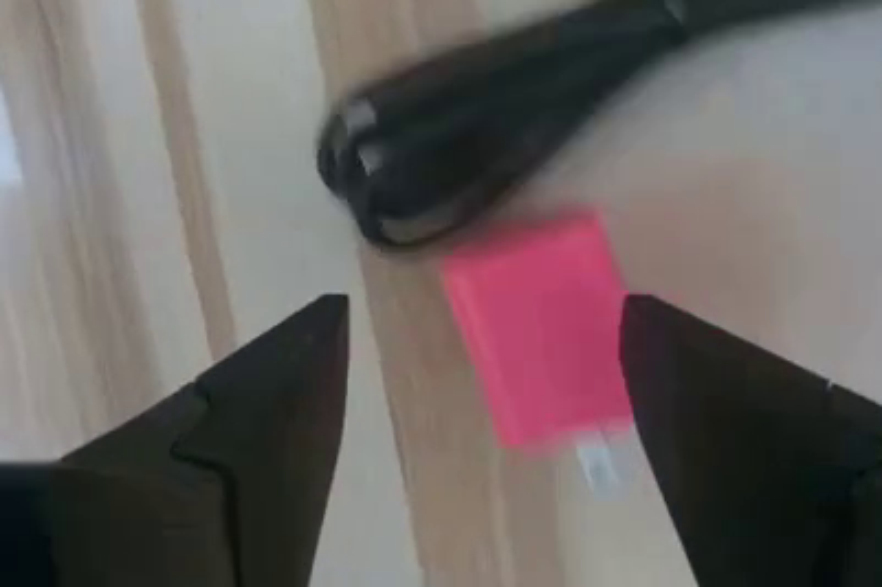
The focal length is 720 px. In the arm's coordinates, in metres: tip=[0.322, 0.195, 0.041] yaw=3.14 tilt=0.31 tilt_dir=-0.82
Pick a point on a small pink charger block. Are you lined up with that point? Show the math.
Small pink charger block: at (533, 282)
Going straight down, the gripper lands at: (503, 284)
Gap right in the picture ≈ 0.005 m
Gap up in the picture ≈ 0.001 m
Picture right, in the arm's axes = (cos(yaw), sin(yaw)) = (cos(3.14), sin(3.14)) = (-1.000, 0.002)
Picture up, in the arm's axes = (-sin(yaw), cos(yaw)) = (-0.002, -1.000)
Move = gap right * picture right + gap up * picture up = 0.005 * (-1.000, 0.002) + 0.001 * (-0.002, -1.000) = (-0.005, -0.001) m
Goal = tip + move = (0.322, 0.195) + (-0.005, -0.001) = (0.317, 0.194) m
Length of the move = sqrt((-0.005)^2 + (-0.001)^2) = 0.005 m
Lined up (within 0.02 m)? 0.005 < 0.02, so yes
